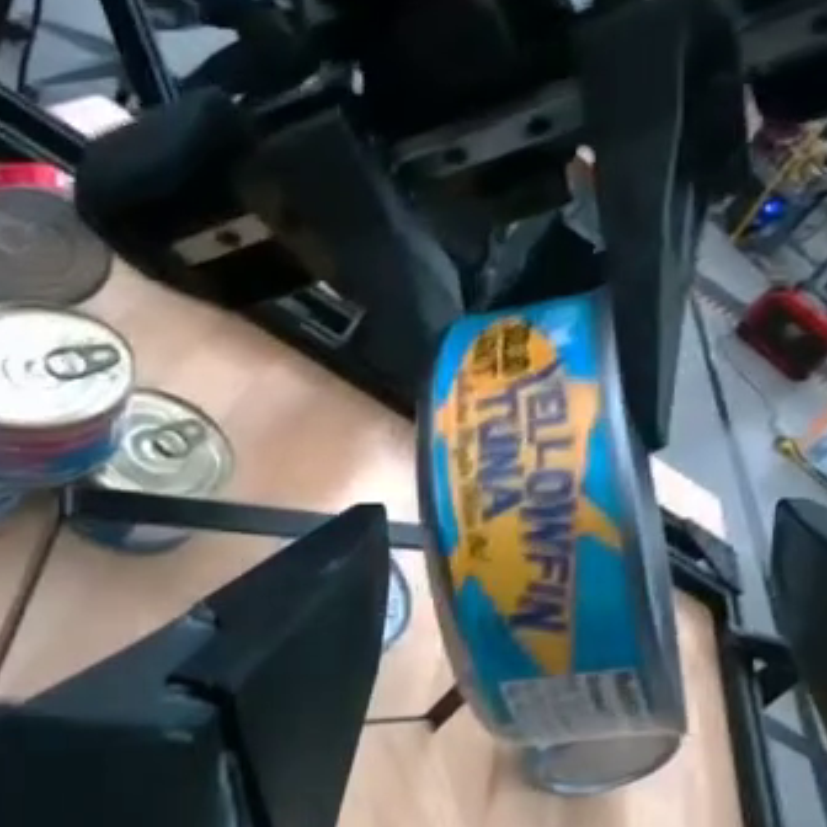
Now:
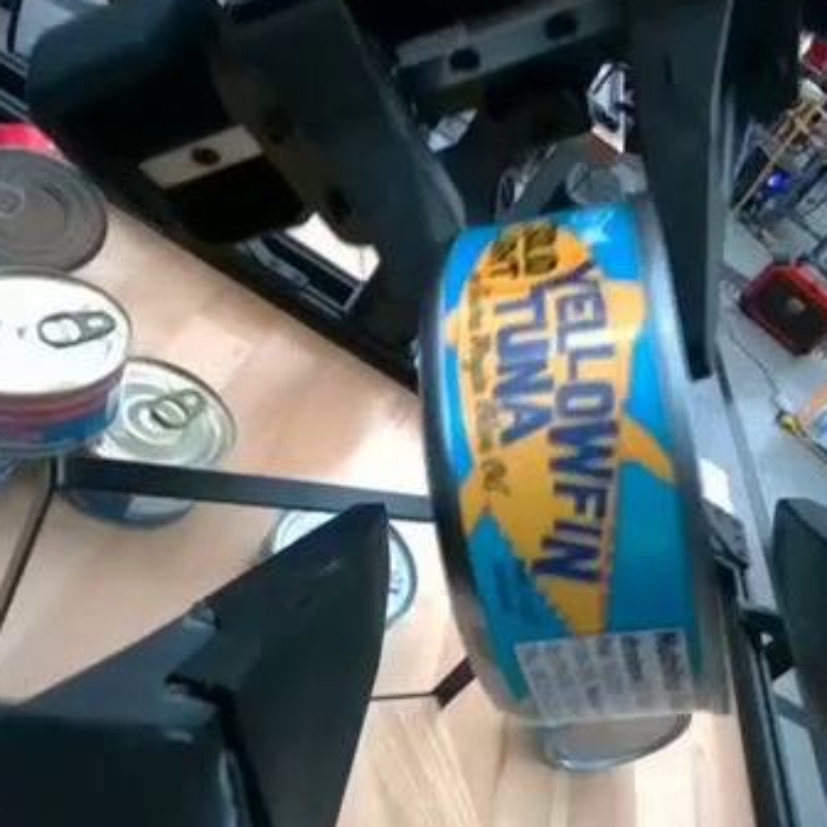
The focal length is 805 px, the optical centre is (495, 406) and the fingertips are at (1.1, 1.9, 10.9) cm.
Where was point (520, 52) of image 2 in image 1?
[504, 149]
